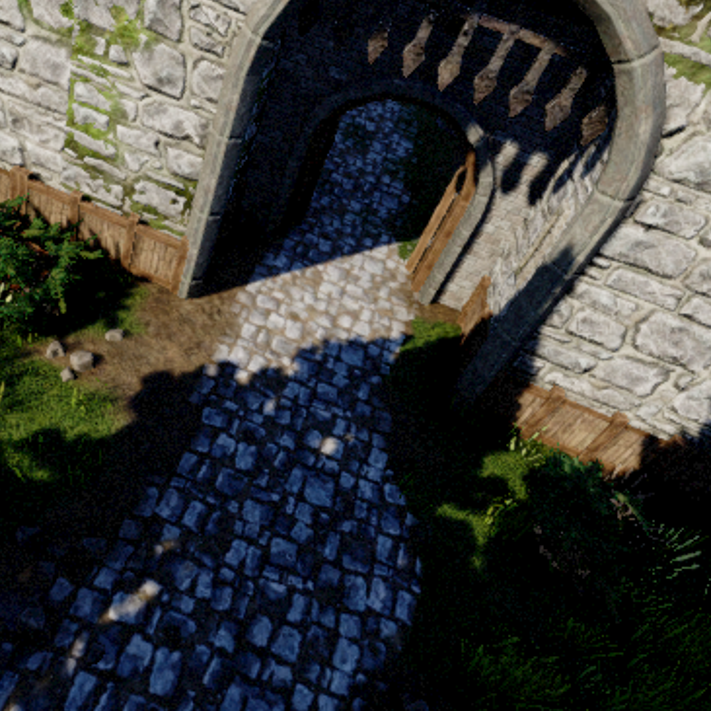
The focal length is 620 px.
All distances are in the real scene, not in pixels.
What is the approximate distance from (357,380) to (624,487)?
4.59 meters

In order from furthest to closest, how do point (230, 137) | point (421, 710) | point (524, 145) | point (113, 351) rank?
1. point (524, 145)
2. point (113, 351)
3. point (230, 137)
4. point (421, 710)

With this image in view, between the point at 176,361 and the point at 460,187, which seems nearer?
the point at 176,361

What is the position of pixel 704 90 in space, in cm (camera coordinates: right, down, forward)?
(384, -301, 726)

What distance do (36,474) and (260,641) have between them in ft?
10.6

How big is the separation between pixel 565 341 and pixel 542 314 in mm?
776

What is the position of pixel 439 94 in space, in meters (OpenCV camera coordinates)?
(1.32, -4.23, 9.83)

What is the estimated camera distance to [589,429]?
1076cm

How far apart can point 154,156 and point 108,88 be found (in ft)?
3.84

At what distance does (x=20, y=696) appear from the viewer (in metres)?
5.99

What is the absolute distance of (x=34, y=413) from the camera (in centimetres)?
781

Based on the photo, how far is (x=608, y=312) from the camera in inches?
370

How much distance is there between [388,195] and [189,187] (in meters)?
7.00

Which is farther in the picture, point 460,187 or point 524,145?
point 460,187

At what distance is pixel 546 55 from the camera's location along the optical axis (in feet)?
25.3

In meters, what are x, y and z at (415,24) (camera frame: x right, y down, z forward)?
(0.93, -5.20, 9.36)

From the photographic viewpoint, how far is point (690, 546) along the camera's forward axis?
10604mm

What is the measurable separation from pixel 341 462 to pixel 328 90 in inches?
241

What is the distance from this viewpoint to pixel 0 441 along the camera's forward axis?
7.41 metres

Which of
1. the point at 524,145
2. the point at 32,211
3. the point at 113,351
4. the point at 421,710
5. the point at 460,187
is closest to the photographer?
the point at 421,710

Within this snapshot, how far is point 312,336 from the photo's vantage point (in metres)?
10.8

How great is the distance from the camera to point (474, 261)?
39.7 ft

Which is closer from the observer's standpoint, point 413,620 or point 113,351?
point 413,620
